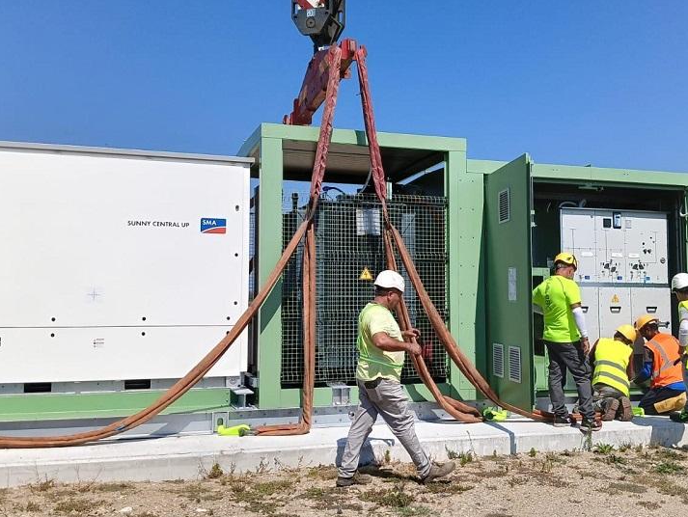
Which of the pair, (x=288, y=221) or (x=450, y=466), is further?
(x=288, y=221)

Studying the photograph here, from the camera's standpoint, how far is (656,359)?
8102 mm

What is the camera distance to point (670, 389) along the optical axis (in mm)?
7943

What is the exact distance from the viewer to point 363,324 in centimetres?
610

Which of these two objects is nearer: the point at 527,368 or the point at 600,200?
the point at 527,368

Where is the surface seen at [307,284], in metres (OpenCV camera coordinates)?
(-0.37, 0.26, 7.35)

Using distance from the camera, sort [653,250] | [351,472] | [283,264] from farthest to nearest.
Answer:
[653,250] > [283,264] > [351,472]

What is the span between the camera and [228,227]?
24.2ft

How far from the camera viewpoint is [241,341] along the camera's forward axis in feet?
24.0

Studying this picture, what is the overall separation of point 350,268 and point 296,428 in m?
1.84

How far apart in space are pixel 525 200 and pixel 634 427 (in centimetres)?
266

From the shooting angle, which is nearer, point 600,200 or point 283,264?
point 283,264

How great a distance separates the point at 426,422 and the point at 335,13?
4.93 meters

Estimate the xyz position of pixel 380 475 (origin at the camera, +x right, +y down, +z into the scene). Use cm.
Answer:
(33, 194, 643)

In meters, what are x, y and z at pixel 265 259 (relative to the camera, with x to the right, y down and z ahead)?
(-0.82, 0.01, 7.60)

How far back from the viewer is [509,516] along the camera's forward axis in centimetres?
523

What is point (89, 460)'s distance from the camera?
6258mm

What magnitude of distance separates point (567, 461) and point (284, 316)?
321 centimetres

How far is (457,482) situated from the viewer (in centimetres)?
610

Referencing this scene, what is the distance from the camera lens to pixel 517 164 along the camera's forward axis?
751 cm

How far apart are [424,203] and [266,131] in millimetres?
1969

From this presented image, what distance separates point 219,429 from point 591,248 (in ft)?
16.4

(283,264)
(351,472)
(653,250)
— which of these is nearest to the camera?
(351,472)
